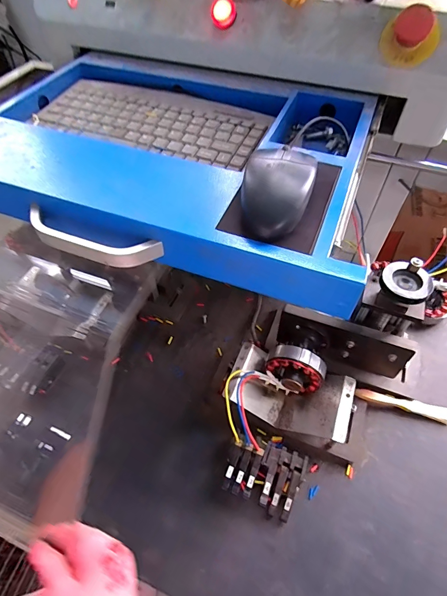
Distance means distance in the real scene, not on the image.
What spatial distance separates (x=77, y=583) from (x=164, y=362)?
333 mm

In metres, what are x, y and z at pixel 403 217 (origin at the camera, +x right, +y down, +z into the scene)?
(0.669, -0.298, 1.300)

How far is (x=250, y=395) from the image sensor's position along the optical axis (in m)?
0.533

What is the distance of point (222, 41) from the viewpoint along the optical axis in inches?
17.55

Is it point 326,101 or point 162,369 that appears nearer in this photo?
point 326,101

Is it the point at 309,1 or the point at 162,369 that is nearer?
the point at 309,1

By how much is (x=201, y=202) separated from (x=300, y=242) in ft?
0.348

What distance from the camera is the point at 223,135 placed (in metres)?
0.409

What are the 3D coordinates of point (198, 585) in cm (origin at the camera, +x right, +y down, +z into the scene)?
(-3.0, 34.1, 41.6)

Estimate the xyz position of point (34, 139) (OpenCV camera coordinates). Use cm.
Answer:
(-19.5, -16.3, 36.1)

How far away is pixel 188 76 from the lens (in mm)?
469

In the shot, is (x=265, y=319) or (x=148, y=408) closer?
(x=148, y=408)

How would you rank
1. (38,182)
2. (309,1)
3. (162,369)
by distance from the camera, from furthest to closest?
1. (162,369)
2. (309,1)
3. (38,182)

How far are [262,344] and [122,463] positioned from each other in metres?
0.291

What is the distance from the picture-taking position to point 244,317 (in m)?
0.667

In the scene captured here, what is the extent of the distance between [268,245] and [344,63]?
0.930 ft

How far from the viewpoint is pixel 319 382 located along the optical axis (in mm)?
502

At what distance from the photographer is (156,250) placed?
30.7cm

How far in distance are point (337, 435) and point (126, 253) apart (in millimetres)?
382

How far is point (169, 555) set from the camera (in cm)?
43.5

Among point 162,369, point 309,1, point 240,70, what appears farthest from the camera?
point 162,369

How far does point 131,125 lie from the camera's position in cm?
42.1

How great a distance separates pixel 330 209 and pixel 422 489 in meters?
0.441
